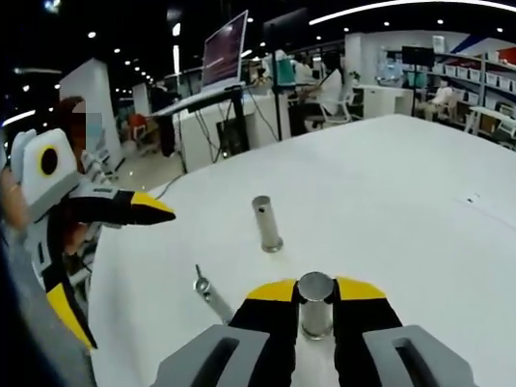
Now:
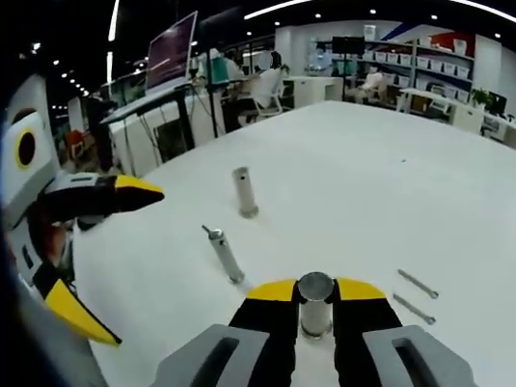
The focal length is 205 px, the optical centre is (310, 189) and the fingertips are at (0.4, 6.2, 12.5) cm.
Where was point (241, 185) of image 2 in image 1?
[261, 218]
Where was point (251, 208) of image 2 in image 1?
[274, 243]
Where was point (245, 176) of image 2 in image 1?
[265, 207]
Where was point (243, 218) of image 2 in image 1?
[266, 252]
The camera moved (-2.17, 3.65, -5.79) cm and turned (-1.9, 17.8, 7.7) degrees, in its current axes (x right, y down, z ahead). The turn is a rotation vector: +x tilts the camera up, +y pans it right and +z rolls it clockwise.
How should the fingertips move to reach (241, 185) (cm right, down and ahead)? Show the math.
Match in image 1: (261, 218)
Lens distortion: small
Corrected for the turn = (261, 218) rotated by (1.9, -17.8, -7.7) degrees = (191, 226)
Disparity in x = 191 - 241 = -50 px
Pixels from centre = 191 - 310 = -119 px
Depth = (focal length * move right - pixels from centre * move ahead) / disparity = (205 * (-2.17) - (-119) * (-5.79)) / (-50) = (-444.85 - 689.01) / (-50) = -1133.86 / (-50) = 22.7 cm
Right of the camera ~ -8.0 cm
Down from the camera ~ -0.4 cm
From the fingertips = (right, down, depth) - fingertips = (-8.0, -0.4, 22.7) - (0.4, 6.2, 12.5) = (-8.4, -6.6, 10.2) cm
Between the fingers? no
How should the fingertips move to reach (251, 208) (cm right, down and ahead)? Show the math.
Match in image 1: (274, 243)
Lens distortion: small
Corrected for the turn = (274, 243) rotated by (1.9, -17.8, -7.7) degrees = (211, 250)
Disparity in y = 250 - 208 = 42 px
Pixels from centre = 250 - 189 = 61 px
Depth = (focal length * move down - pixels from centre * move ahead) / disparity = (205 * 3.65 - 61 * (-5.79)) / 42 = (748.25 - (-353.19)) / 42 = 1101.44 / 42 = 26.2 cm
Right of the camera ~ -7.9 cm
Down from the camera ~ 2.6 cm
From the fingertips = (right, down, depth) - fingertips = (-7.9, 2.6, 26.2) - (0.4, 6.2, 12.5) = (-8.3, -3.6, 13.7) cm
Between the fingers? no
